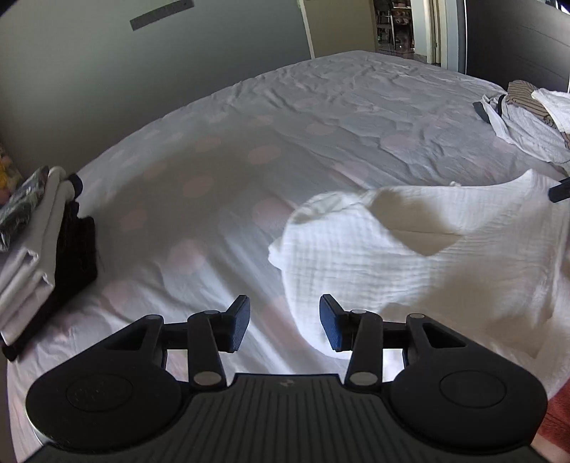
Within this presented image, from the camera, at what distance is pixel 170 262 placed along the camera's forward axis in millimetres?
387

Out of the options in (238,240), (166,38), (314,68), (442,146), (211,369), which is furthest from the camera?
(166,38)

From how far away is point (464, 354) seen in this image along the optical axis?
6.1 centimetres

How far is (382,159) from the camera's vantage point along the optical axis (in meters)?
0.458

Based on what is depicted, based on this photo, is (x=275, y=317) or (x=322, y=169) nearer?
(x=275, y=317)

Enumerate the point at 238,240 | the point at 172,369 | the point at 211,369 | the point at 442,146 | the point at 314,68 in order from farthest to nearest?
the point at 314,68, the point at 442,146, the point at 238,240, the point at 172,369, the point at 211,369

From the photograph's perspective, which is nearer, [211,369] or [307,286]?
[211,369]

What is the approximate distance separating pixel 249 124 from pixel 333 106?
23.0 centimetres

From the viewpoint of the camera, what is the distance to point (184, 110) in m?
0.925

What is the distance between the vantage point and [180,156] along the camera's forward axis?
618mm

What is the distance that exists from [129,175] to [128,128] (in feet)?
3.950

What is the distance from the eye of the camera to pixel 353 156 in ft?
1.559

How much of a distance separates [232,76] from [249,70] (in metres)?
0.136

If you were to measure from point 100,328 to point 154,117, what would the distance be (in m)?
1.658

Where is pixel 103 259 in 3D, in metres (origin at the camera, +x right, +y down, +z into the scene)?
(-0.355, 0.040, 0.426)

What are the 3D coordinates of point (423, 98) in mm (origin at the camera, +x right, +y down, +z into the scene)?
(391, -399, 611)

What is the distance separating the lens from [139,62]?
1.248 metres

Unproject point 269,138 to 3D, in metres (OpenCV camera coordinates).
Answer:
(-0.038, -0.228, 0.578)

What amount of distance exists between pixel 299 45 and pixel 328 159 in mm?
1750

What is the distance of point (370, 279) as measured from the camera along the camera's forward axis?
0.208 meters

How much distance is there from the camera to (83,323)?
33.6 centimetres

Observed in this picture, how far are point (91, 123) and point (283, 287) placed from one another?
183.5 centimetres

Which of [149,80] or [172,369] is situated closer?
[172,369]
